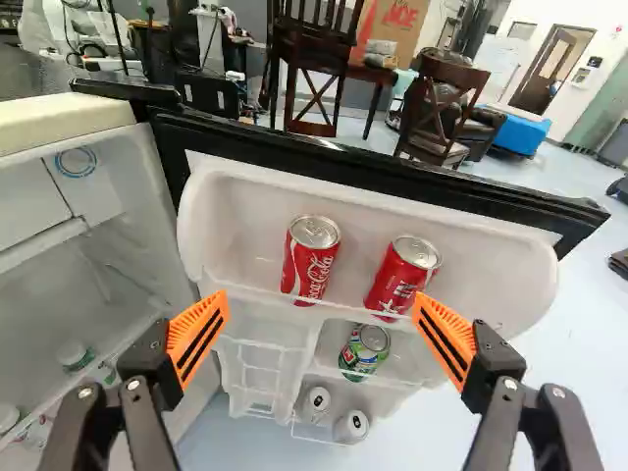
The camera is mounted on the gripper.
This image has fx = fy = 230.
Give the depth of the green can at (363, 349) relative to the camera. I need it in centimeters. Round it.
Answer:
36 cm
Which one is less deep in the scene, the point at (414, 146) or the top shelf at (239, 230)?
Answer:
the top shelf at (239, 230)
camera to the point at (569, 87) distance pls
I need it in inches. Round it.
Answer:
186 in
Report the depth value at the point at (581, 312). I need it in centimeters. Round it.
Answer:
133 cm
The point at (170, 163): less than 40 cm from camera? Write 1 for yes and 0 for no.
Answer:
1
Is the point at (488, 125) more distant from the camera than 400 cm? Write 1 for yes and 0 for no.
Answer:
0
